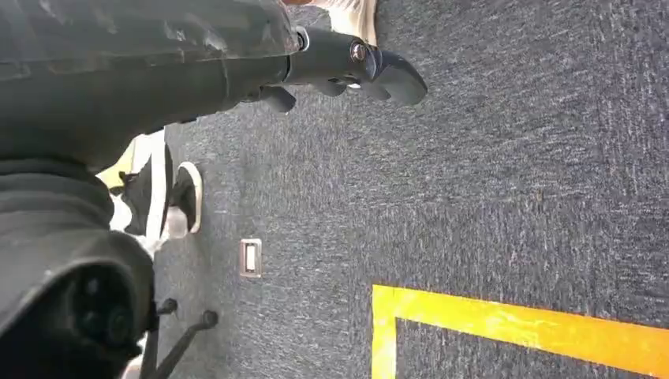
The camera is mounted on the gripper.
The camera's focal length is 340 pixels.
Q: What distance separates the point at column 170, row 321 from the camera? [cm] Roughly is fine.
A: Roughly 138 centimetres from the viewpoint.
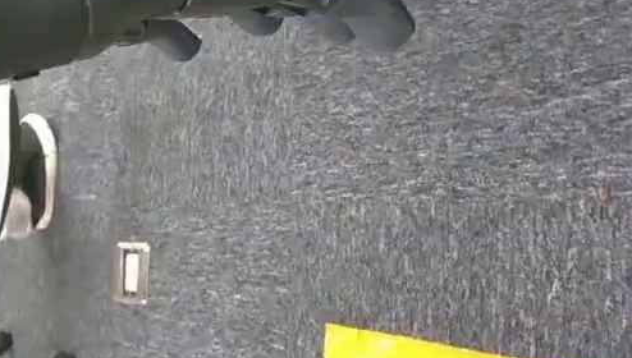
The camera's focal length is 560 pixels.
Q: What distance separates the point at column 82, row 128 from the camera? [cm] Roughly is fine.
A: Roughly 121 centimetres from the viewpoint.
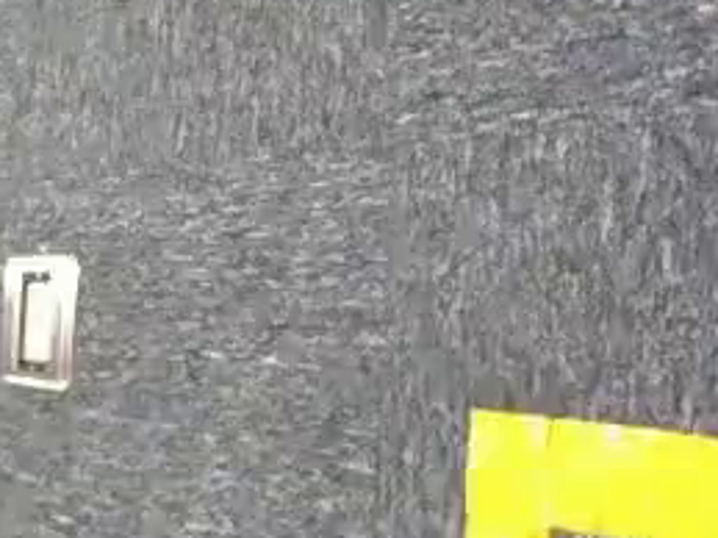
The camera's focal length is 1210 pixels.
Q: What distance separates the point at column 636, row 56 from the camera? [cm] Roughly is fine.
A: Roughly 67 centimetres from the viewpoint.
